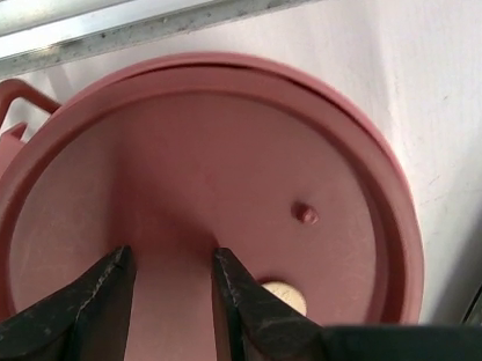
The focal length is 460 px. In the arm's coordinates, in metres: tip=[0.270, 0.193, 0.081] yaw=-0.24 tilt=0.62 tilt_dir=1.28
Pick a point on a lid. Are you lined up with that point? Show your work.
Lid: pixel (176, 163)
Going straight down, the gripper lands at: (170, 253)
Gap right in the picture ≈ 0.002 m
Gap up in the picture ≈ 0.030 m
Picture right, in the arm's axes = (cos(yaw), sin(yaw)) = (cos(-0.24), sin(-0.24)) = (0.971, -0.238)
Picture up, in the arm's axes = (-sin(yaw), cos(yaw)) = (0.238, 0.971)
Move = gap right · picture right + gap up · picture up = 0.002 · (0.971, -0.238) + 0.030 · (0.238, 0.971) = (0.009, 0.029) m
Goal = tip + move = (0.270, 0.193) + (0.009, 0.029) = (0.279, 0.222) m
Distance to move = √(0.009² + 0.029²) = 0.030 m
Lined up (within 0.02 m)? 0.030 ≥ 0.02, so no
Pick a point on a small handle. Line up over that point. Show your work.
Small handle: pixel (12, 90)
Going straight down, the gripper lands at: (170, 253)
Gap right in the picture ≈ -0.059 m
Gap up in the picture ≈ 0.052 m
Picture right, in the arm's axes = (cos(yaw), sin(yaw)) = (cos(-0.24), sin(-0.24)) = (0.971, -0.238)
Picture up, in the arm's axes = (-sin(yaw), cos(yaw)) = (0.238, 0.971)
Move = gap right · picture right + gap up · picture up = -0.059 · (0.971, -0.238) + 0.052 · (0.238, 0.971) = (-0.045, 0.065) m
Goal = tip + move = (0.270, 0.193) + (-0.045, 0.065) = (0.225, 0.258) m
Distance to move = √((-0.045)² + 0.065²) = 0.079 m
Lined up to begin with (within 0.02 m)? 0.079 ≥ 0.02, so no
